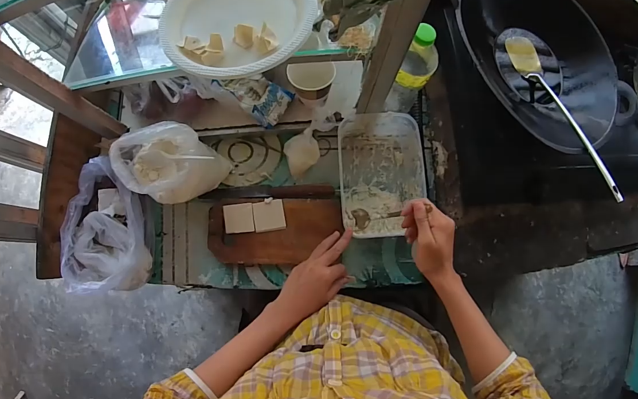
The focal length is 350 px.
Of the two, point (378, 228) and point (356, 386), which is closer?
point (356, 386)

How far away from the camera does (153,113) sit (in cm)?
56.6

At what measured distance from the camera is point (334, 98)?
1.985 feet

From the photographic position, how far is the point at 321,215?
1.983 feet

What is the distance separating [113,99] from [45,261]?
373mm

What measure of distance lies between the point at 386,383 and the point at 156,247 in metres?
0.47

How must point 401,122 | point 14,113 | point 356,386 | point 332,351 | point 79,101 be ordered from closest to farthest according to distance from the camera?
point 356,386, point 332,351, point 79,101, point 401,122, point 14,113

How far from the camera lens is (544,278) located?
1.42 meters

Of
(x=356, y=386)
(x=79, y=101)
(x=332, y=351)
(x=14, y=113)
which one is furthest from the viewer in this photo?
(x=14, y=113)

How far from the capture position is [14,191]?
1353 mm

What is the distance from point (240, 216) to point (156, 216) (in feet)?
0.54

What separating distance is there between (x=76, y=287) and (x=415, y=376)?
1.561 feet

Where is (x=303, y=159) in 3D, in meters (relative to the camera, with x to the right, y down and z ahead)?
(-0.026, -0.069, 0.604)

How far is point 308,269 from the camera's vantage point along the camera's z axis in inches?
18.83

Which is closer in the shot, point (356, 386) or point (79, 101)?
point (356, 386)

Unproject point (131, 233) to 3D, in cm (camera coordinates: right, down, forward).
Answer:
(-30.3, 6.0, 51.4)

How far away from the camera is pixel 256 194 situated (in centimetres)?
60.6

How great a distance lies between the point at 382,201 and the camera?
2.012 ft

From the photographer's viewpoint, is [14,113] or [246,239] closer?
[246,239]

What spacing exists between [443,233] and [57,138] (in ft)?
2.04

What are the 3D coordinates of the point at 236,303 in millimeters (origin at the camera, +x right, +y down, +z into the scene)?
(-312, 406, 1295)

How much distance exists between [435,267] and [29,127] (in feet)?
6.56

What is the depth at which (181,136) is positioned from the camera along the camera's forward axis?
507 mm
